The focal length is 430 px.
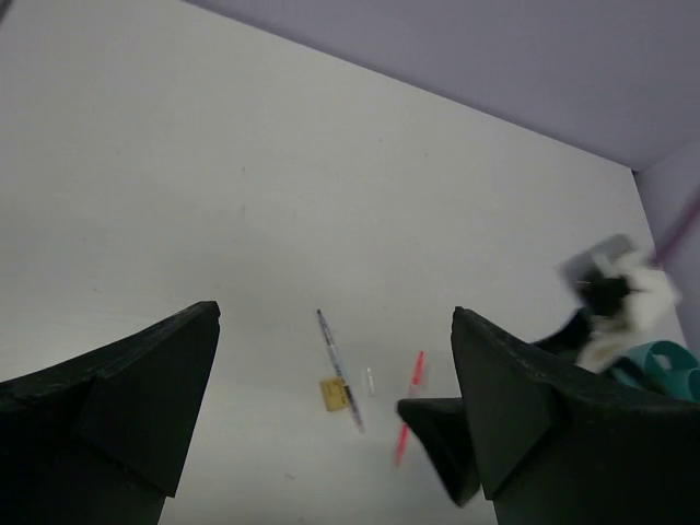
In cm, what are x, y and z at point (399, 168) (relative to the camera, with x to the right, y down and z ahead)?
(7.5, -14.7, 64.8)

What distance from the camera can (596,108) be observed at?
78.4cm

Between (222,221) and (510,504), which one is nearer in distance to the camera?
(510,504)

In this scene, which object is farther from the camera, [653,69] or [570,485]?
[653,69]

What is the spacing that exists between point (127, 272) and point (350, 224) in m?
0.273

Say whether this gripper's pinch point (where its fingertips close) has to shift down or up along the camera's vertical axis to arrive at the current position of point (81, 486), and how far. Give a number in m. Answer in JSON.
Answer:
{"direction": "down", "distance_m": 0.023}

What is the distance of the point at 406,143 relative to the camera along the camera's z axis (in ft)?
2.215

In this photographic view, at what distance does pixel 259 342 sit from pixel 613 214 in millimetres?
729

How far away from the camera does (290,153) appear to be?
580 millimetres

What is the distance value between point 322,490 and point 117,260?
0.314 m

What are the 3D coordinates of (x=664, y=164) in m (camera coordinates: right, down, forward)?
(0.667, -0.216, 0.901)

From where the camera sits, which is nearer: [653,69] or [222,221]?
[222,221]

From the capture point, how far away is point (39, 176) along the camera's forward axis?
44.2 centimetres

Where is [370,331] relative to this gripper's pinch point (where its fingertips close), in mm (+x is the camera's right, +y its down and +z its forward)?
(30, 63, 372)

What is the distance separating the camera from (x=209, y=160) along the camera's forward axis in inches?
20.79

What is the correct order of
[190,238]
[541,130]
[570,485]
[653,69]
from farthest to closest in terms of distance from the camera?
[541,130] → [653,69] → [190,238] → [570,485]

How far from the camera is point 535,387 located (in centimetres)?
8.1

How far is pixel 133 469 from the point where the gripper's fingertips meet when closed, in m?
0.075

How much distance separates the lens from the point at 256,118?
22.87 inches

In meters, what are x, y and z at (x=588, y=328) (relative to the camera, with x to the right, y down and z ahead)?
(0.120, 0.031, 0.213)

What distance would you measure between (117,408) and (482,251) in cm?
61.7

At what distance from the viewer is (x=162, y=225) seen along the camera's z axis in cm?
47.3

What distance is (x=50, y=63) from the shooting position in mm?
497

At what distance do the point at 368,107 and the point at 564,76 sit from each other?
0.346 m

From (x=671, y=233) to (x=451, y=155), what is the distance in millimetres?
521

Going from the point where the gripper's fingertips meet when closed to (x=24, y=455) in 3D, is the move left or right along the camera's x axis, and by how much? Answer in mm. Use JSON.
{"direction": "left", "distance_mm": 42}

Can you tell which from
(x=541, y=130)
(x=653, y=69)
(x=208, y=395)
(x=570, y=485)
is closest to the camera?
(x=570, y=485)
